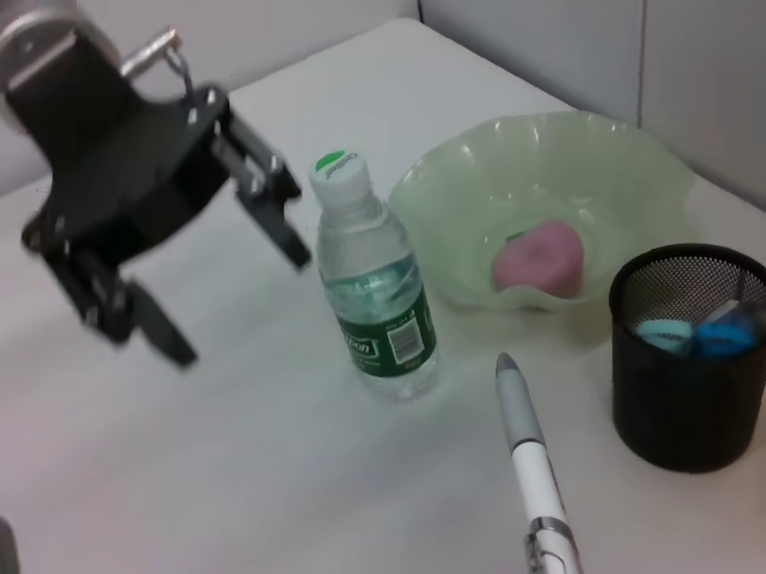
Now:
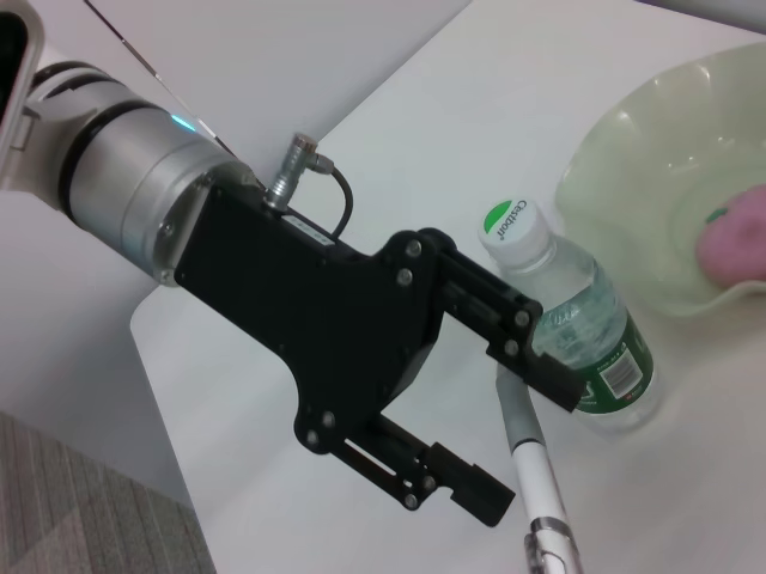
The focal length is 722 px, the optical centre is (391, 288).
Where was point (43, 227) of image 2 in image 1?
out of view
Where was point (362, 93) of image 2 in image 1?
[244, 80]
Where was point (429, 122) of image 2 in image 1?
[299, 119]
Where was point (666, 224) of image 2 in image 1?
[477, 243]
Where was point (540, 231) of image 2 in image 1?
[361, 182]
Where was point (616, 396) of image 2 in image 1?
[398, 361]
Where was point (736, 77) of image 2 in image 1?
[559, 136]
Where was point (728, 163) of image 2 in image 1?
[537, 206]
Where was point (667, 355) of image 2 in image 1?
[450, 346]
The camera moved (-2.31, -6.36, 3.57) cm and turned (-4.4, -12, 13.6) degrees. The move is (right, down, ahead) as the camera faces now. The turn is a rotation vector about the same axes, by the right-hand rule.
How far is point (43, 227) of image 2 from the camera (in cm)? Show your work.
Match in image 1: out of view, so can't triangulate
Depth ~ 76.8 cm
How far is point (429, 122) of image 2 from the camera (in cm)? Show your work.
Match in image 1: (299, 119)
Lens distortion: small
With the camera's turn undone = (299, 119) rotated by (4.4, 12, -13.6) degrees = (405, 71)
Parallax in y = 71 - 122 = -51 px
Pixels from centre = 71 - 288 = -217 px
Depth = (focal length * move down - pixels from centre * move ahead) / parallax = (722 * (-6.36) - (-217) * 3.57) / (-51) = (-4591.92 - (-774.69)) / (-51) = -3817.23 / (-51) = 74.8 cm
